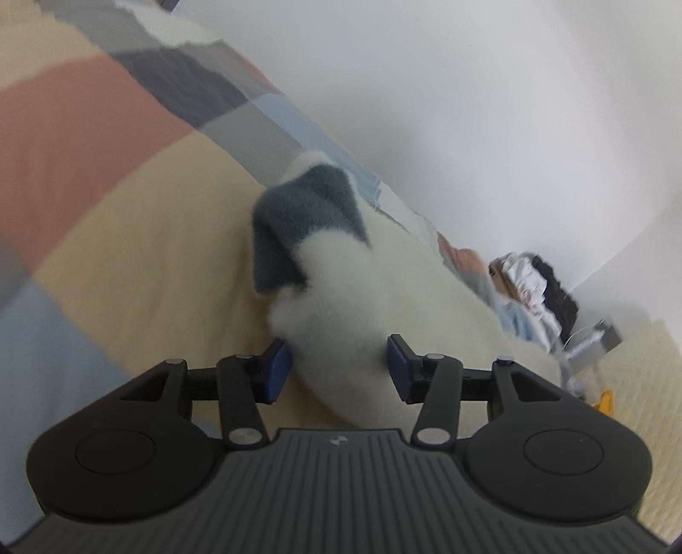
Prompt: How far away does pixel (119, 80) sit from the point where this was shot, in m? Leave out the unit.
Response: 0.251

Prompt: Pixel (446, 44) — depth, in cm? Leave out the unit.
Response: 83.0

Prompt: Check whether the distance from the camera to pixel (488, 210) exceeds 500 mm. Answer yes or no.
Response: yes

